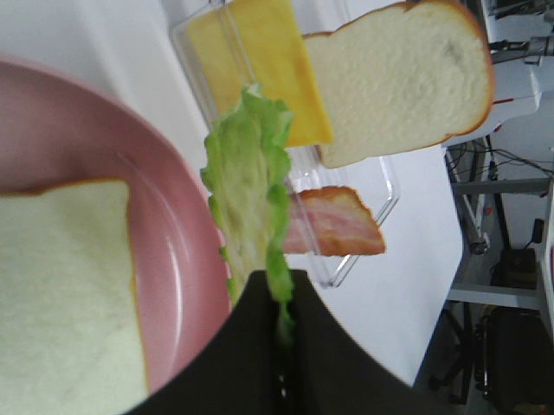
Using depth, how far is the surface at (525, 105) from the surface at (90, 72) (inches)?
64.5 in
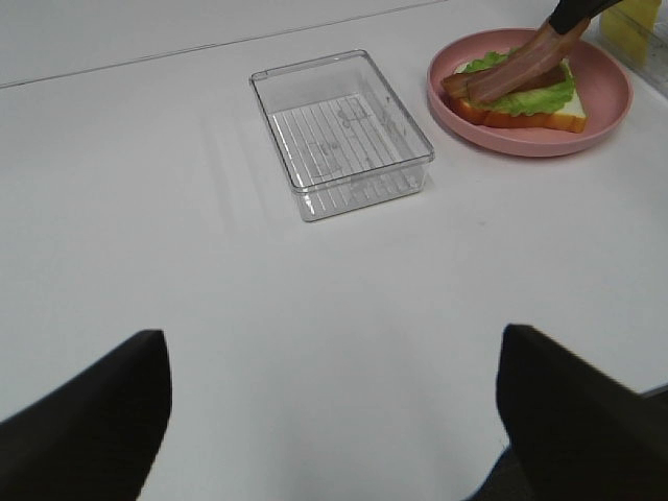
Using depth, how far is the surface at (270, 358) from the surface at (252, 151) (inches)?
9.4 in
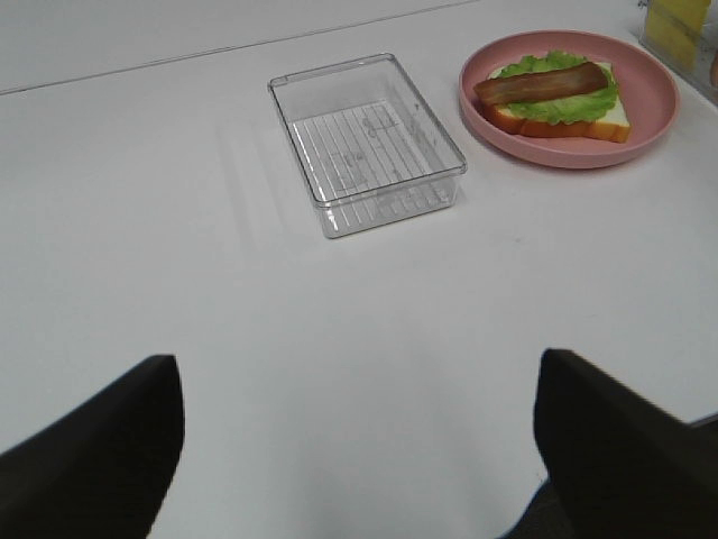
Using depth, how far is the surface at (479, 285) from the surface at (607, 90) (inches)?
10.2 in
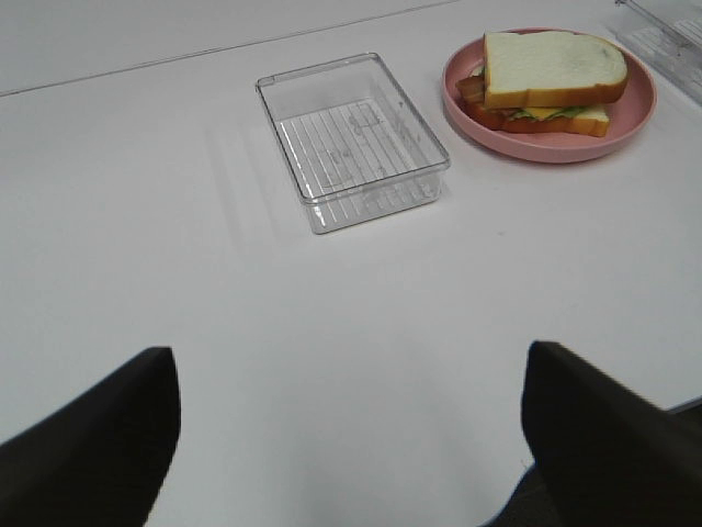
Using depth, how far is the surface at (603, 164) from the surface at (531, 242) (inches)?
5.0 in
